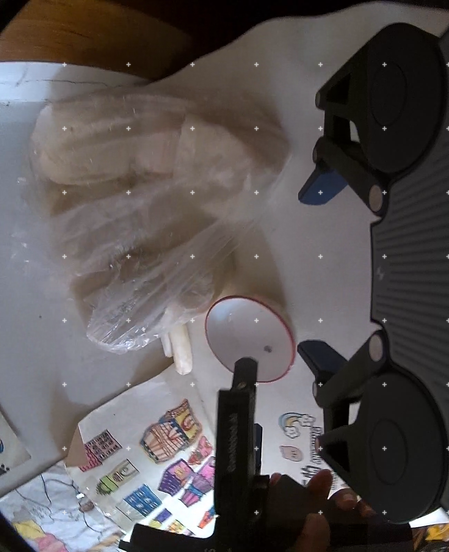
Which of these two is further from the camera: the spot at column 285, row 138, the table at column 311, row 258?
the table at column 311, row 258
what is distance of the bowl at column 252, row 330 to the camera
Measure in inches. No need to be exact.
about 10 in
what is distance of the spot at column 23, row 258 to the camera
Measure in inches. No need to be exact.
about 7 in
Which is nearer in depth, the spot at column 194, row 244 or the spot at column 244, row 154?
the spot at column 244, row 154
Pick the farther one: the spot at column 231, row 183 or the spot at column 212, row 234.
the spot at column 212, row 234
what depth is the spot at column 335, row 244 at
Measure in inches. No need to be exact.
about 7 in
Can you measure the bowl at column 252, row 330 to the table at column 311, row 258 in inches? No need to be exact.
about 4 in
